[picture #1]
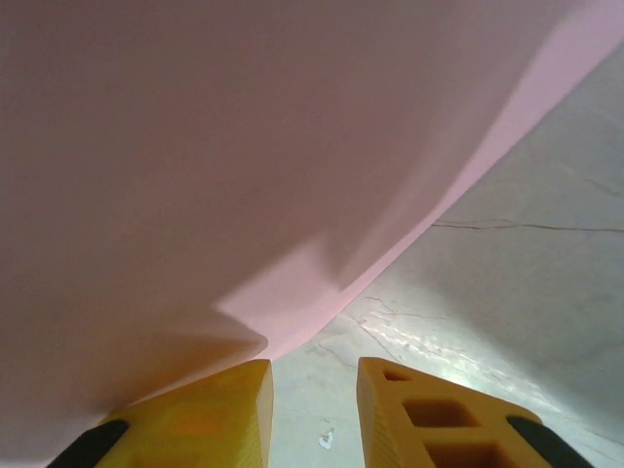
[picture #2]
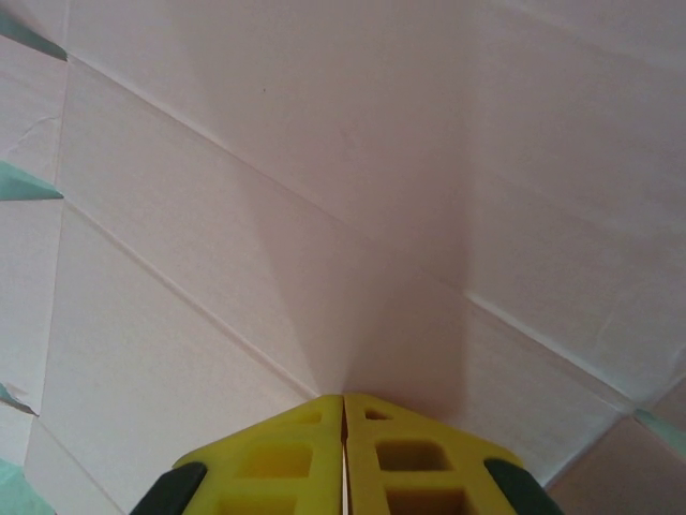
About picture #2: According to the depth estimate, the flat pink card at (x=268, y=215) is 9.5 centimetres from the camera.
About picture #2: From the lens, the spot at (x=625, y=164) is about 6.2 centimetres away.
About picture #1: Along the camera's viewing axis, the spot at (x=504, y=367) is 10.1 centimetres out.
